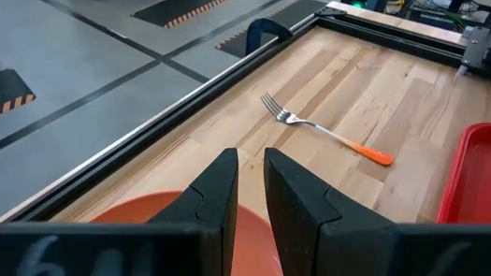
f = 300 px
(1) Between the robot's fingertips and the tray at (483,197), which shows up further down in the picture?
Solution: In the picture, the tray at (483,197) appears further down.
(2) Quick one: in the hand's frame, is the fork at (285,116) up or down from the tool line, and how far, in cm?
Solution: The gripper should go 11.6 centimeters down.
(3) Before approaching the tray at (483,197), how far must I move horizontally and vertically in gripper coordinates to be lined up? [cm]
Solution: It's 30.1 centimeters to the right and 16.9 centimeters down in the gripper's frame.
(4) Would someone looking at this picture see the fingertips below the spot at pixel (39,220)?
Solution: No.
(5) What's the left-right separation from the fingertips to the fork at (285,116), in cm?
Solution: 8.1 centimeters to the right, more or less.
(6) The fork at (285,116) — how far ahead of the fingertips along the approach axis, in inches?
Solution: About 13.7 inches along the axis.
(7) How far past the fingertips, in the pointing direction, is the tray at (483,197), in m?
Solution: Estimated 0.211 meters.
